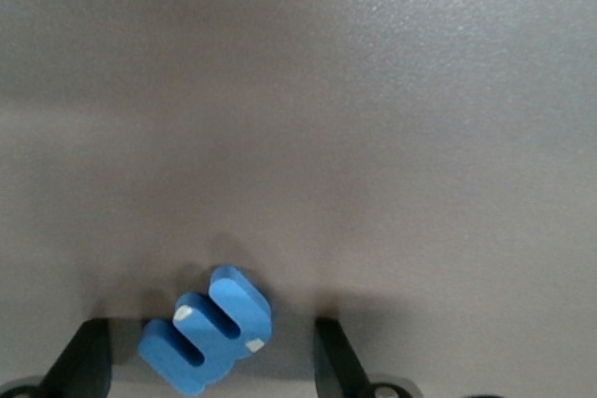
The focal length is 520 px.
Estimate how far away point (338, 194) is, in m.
0.14
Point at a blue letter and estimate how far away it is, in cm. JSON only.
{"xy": [206, 328], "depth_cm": 14.1}
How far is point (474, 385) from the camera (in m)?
0.15
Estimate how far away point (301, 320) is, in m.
0.15
